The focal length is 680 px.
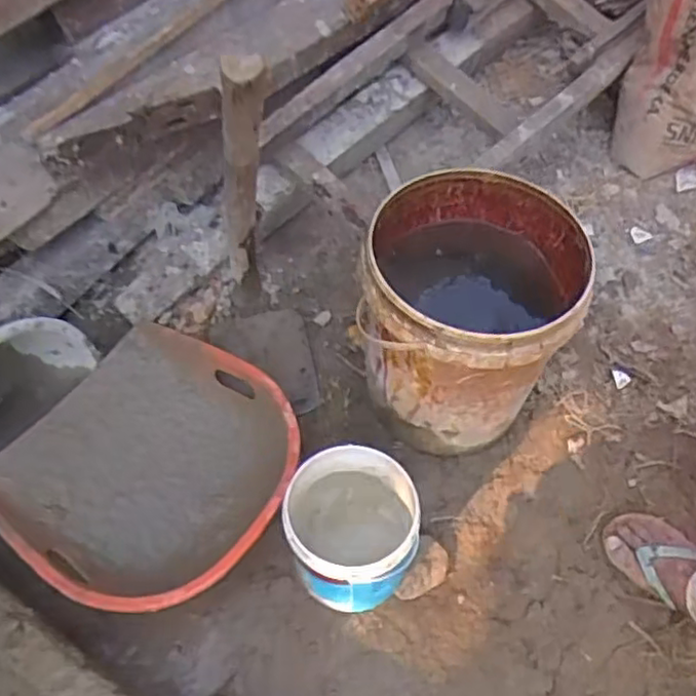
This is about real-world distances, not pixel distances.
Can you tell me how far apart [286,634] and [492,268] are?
60.9cm

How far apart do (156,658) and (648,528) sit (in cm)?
75.3

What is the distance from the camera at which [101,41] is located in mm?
1181

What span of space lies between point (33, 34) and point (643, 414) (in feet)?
4.226

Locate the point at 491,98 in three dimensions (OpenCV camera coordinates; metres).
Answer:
(0.325, -0.568, 1.551)

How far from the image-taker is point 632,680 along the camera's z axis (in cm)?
95.0

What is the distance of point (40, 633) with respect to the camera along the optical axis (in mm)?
855

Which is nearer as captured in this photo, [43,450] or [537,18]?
[43,450]

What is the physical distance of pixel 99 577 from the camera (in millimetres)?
980

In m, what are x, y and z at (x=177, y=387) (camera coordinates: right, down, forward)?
(-0.288, 0.067, 1.150)

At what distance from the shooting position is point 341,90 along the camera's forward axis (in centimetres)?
131.3

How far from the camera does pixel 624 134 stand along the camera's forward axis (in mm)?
1499

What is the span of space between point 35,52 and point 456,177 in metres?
0.848

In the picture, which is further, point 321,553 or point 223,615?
point 223,615

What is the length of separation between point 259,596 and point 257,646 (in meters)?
0.066

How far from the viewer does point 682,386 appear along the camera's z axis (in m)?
1.205

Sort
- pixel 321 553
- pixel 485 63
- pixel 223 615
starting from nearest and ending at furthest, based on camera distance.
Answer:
pixel 321 553
pixel 223 615
pixel 485 63

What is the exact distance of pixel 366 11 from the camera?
1.347 metres

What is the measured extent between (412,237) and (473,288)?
0.389 ft

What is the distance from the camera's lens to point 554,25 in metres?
1.714

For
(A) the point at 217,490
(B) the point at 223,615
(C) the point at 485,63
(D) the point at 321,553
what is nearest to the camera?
(D) the point at 321,553

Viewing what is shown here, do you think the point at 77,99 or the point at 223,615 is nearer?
the point at 223,615

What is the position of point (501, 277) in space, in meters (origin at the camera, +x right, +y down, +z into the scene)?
(0.229, -0.105, 1.018)
